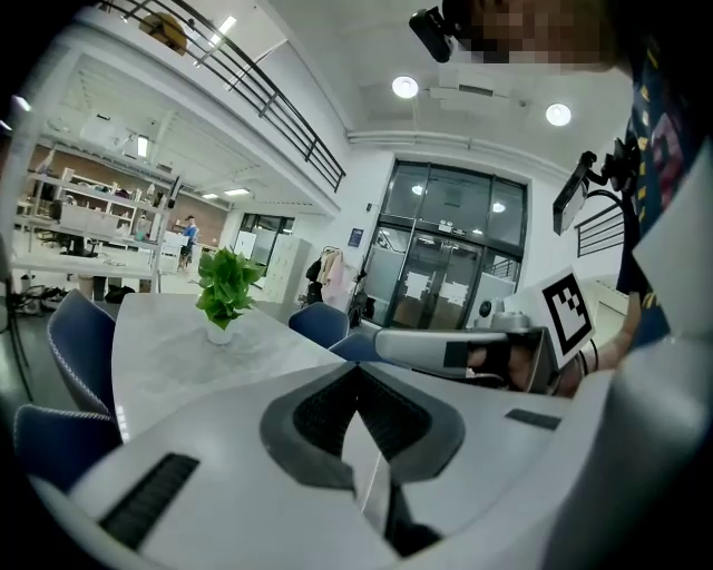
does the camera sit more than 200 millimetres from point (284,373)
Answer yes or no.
Yes.
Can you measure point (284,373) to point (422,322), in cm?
Roughly 358.1 centimetres.
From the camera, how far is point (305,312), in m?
Roughly 1.095 metres.
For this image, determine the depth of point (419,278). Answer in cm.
Roughly 365.7 centimetres.
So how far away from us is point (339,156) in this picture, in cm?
Roughly 396.2 centimetres.
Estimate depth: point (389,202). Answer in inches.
Roughly 161.4 inches.
